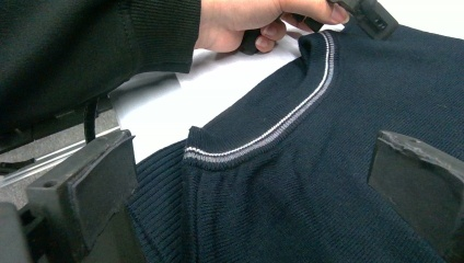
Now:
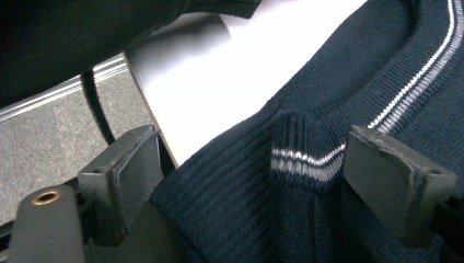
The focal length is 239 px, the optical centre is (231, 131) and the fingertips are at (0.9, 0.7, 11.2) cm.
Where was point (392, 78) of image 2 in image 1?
[276, 113]
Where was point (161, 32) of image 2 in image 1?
[135, 85]
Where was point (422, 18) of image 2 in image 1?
[307, 77]
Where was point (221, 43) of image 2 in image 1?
[174, 91]
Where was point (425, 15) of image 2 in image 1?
[308, 75]
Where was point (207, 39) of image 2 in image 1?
[164, 89]
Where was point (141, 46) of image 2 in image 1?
[121, 95]
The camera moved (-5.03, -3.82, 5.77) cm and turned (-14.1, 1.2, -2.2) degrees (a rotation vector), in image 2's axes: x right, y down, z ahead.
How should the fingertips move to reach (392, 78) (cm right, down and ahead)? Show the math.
In image 1: (276, 113)
Lens distortion: small
Corrected for the turn = (276, 113) rotated by (14.1, -1.2, 2.2) degrees = (275, 53)
Shift in x = 275 − 392 = -117 px
Pixels from centre = 275 − 231 = 44 px
Depth = (focal length × move right − pixels from centre × move ahead) / shift = (239 × (-5.03) − 44 × 5.77) / (-117) = (-1202.17 − 253.88) / (-117) = -1456.05 / (-117) = 12.4 cm
Right of the camera = (x − centre x) × depth / focal length = (392 − 231) × 12.4 / 239 = 8.4 cm
Down from the camera = (y − centre y) × depth / focal length = (78 − 131) × 12.4 / 239 = -2.7 cm
Offset = (right, down, depth) − fingertips = (8.4, -2.7, 12.4) − (0.9, 0.7, 11.2) = (7.5, -3.4, 1.2) cm
If I closed now, would that point be between the fingertips? no
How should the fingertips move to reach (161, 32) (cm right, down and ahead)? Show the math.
In image 1: (135, 85)
Lens distortion: small
Corrected for the turn = (135, 85) rotated by (14.1, -1.2, 2.2) degrees = (124, 15)
Shift in x = 124 − 161 = -37 px
Pixels from centre = 124 − 231 = -107 px
Depth = (focal length × move right − pixels from centre × move ahead) / shift = (239 × (-5.03) − (-107) × 5.77) / (-37) = (-1202.17 − (-617.39)) / (-37) = -584.78 / (-37) = 15.8 cm
Right of the camera = (x − centre x) × depth / focal length = (161 − 231) × 15.8 / 239 = -4.6 cm
Down from the camera = (y − centre y) × depth / focal length = (32 − 131) × 15.8 / 239 = -6.5 cm
Offset = (right, down, depth) − fingertips = (-4.6, -6.5, 15.8) − (0.9, 0.7, 11.2) = (-5.5, -7.2, 4.6) cm
If I closed now, would that point be between the fingertips? no
